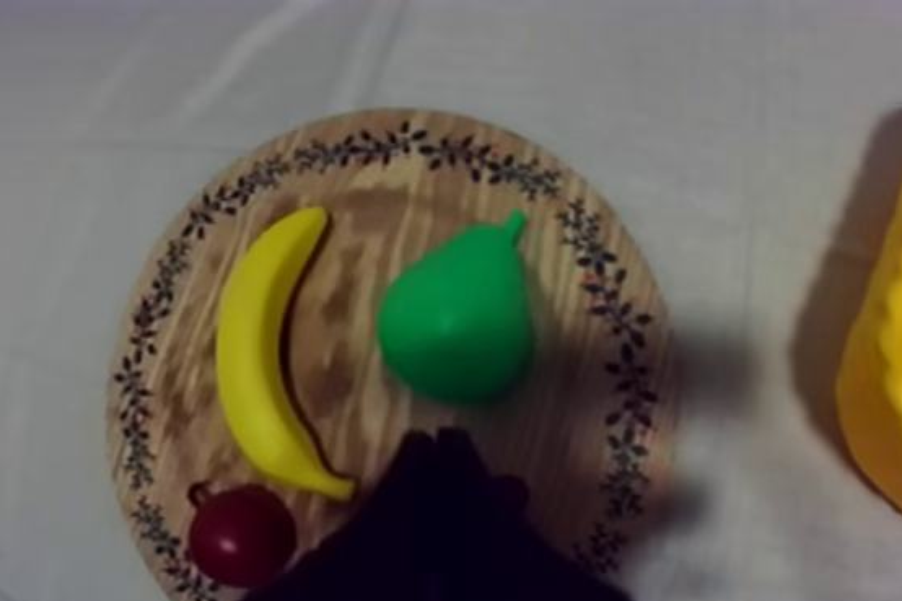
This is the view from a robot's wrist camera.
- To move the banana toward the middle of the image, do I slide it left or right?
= right
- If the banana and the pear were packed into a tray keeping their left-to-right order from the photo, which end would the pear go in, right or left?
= right
